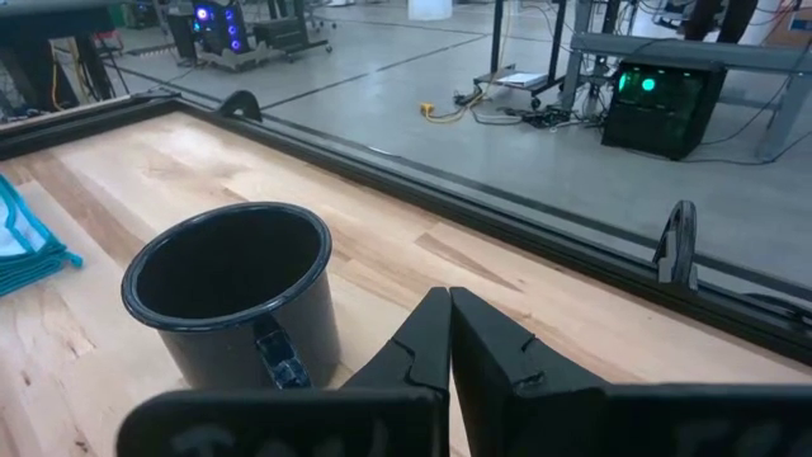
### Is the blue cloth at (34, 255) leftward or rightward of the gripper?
left

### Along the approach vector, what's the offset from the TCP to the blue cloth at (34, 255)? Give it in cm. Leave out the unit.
20.8

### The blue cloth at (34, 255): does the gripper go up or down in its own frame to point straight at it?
down

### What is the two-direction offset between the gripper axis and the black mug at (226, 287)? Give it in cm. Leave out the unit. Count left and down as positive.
12.6, 7.0

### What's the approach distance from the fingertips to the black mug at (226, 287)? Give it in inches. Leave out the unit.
5.3

